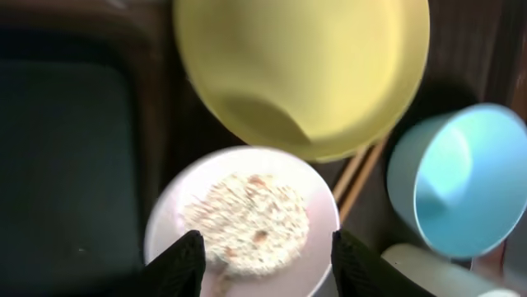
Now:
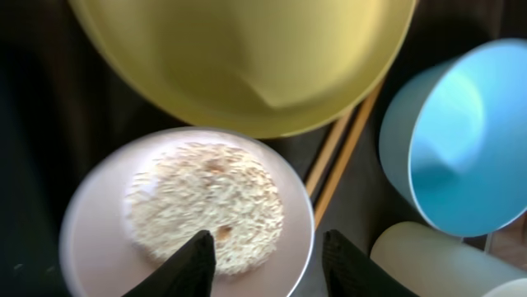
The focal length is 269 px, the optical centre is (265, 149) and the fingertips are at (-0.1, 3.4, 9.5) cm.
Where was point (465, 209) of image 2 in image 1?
[455, 235]
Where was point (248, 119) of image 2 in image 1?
[289, 144]
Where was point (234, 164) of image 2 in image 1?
[273, 179]
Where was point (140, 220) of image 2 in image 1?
[189, 220]
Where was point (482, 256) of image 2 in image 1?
[467, 273]
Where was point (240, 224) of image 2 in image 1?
[274, 230]
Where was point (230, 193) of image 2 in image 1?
[268, 203]
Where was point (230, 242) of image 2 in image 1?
[263, 245]
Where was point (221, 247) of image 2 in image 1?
[255, 248]
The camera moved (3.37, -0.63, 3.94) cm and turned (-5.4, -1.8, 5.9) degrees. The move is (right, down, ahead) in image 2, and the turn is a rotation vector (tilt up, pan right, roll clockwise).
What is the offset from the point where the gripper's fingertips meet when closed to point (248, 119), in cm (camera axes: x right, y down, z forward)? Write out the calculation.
In image 1: (289, 144)
Lens distortion: small
With the camera's turn undone = (289, 144) rotated by (5.4, 1.8, -5.9) degrees = (296, 116)
Disparity in x = 296 - 248 = 48 px
Pixels from centre = 296 - 265 = 31 px
Depth = (focal length × move right - pixels from centre × move ahead) / disparity = (269 × 3.37 - 31 × 3.94) / 48 = (906.53 - 122.14) / 48 = 784.39 / 48 = 16.3 cm
Right of the camera = (x - centre x) × depth / focal length = (248 - 265) × 16.3 / 269 = -1.0 cm
Down from the camera = (y - centre y) × depth / focal length = (119 - 149) × 16.3 / 269 = -1.8 cm
From the fingertips = (right, down, depth) - fingertips = (-1.0, -1.8, 16.3) - (-0.1, 3.4, 9.5) = (-0.9, -5.2, 6.8) cm
Between the fingers? no
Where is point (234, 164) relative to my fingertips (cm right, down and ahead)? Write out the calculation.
In image 1: (273, 179)
Lens distortion: small
With the camera's turn undone = (273, 179) rotated by (5.4, 1.8, -5.9) degrees = (283, 152)
Disparity in x = 283 - 234 = 49 px
Pixels from centre = 283 - 265 = 18 px
Depth = (focal length × move right - pixels from centre × move ahead) / disparity = (269 × 3.37 - 18 × 3.94) / 49 = (906.53 - 70.92) / 49 = 835.61 / 49 = 17.1 cm
Right of the camera = (x - centre x) × depth / focal length = (234 - 265) × 17.1 / 269 = -2.0 cm
Down from the camera = (y - centre y) × depth / focal length = (164 - 149) × 17.1 / 269 = 1.0 cm
From the fingertips = (right, down, depth) - fingertips = (-2.0, 1.0, 17.1) - (-0.1, 3.4, 9.5) = (-1.9, -2.4, 7.6) cm
Between the fingers? no
